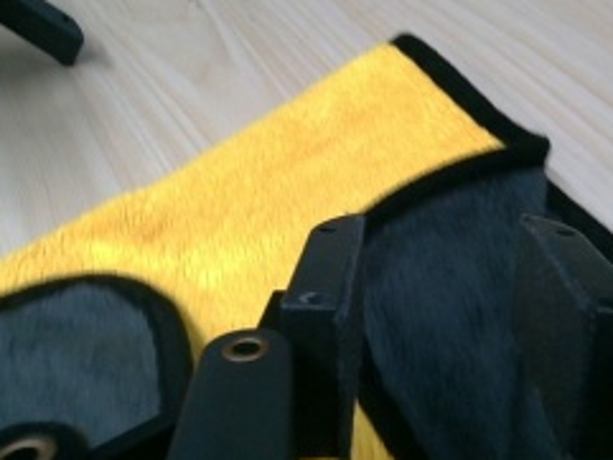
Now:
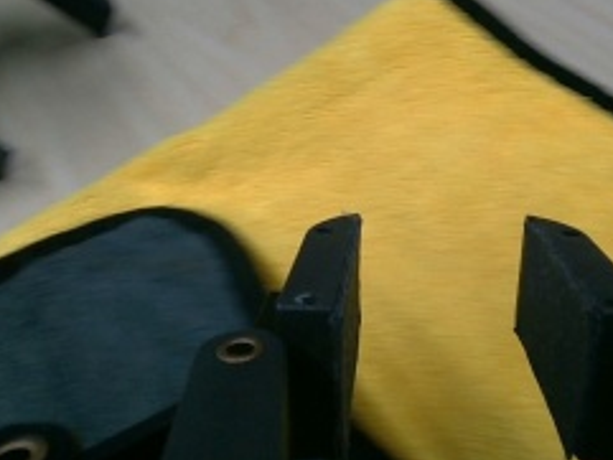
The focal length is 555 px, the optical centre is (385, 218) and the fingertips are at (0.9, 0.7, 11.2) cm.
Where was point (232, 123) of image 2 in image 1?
[187, 184]
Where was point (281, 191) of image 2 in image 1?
[230, 261]
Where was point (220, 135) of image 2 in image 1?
[172, 197]
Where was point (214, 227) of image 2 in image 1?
[157, 302]
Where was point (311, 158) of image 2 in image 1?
[265, 224]
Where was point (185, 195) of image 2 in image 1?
[131, 261]
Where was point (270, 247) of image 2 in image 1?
[214, 326]
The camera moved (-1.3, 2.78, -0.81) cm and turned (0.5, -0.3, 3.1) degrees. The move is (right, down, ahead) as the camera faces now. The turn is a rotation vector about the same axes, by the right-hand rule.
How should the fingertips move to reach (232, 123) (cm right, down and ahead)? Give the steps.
In image 1: (187, 184)
Lens distortion: small
Corrected for the turn = (187, 184) rotated by (-0.5, 0.3, -3.1) degrees = (189, 200)
Parallax in y = 200 - 123 = 77 px
Pixels from centre = 200 - 218 = -18 px
Depth = (focal length · move down - pixels from centre · move ahead) / parallax = (555 · 2.78 - (-18) · (-0.81)) / 77 = (1542.9 - 14.58) / 77 = 1528.32 / 77 = 19.8 cm
Right of the camera = (x - centre x) · depth / focal length = (232 - 385) · 19.8 / 555 = -5.5 cm
Down from the camera = (y - centre y) · depth / focal length = (123 - 218) · 19.8 / 555 = -3.4 cm
Offset = (right, down, depth) - fingertips = (-5.5, -3.4, 19.8) - (0.9, 0.7, 11.2) = (-6.4, -4.1, 8.6) cm
Would closing now pinch that exact spot? no
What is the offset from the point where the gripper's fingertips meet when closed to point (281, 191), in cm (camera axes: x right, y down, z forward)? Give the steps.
In image 1: (230, 261)
Lens distortion: small
Corrected for the turn = (230, 261) rotated by (-0.5, 0.3, -3.1) degrees = (236, 274)
Parallax in y = 274 - 191 = 83 px
Pixels from centre = 274 - 218 = 56 px
Depth = (focal length · move down - pixels from centre · move ahead) / parallax = (555 · 2.78 - 56 · (-0.81)) / 83 = (1542.9 - (-45.36)) / 83 = 1588.26 / 83 = 19.1 cm
Right of the camera = (x - centre x) · depth / focal length = (281 - 385) · 19.1 / 555 = -3.6 cm
Down from the camera = (y - centre y) · depth / focal length = (191 - 218) · 19.1 / 555 = -0.9 cm
Offset = (right, down, depth) - fingertips = (-3.6, -0.9, 19.1) - (0.9, 0.7, 11.2) = (-4.5, -1.6, 7.9) cm
Would closing now pinch that exact spot? no
